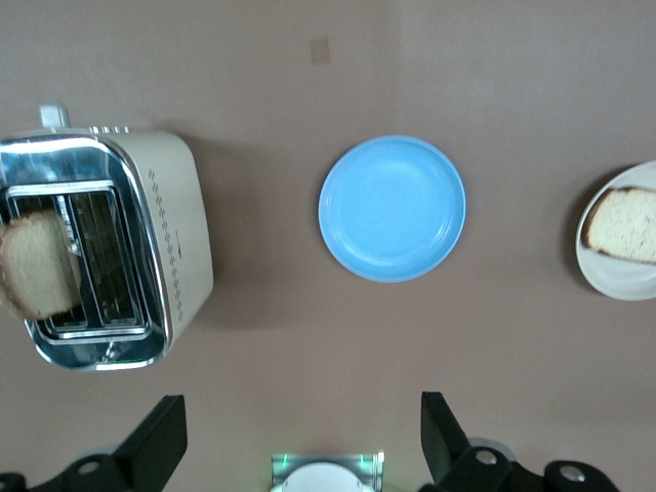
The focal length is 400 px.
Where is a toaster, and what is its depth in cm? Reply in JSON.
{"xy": [121, 185], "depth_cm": 36.9}
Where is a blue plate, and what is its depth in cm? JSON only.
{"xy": [393, 195], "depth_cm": 54.7}
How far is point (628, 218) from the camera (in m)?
0.547
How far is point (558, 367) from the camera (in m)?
0.638
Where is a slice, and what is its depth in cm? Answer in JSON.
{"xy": [39, 274], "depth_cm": 37.7}
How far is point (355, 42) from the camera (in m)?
0.496
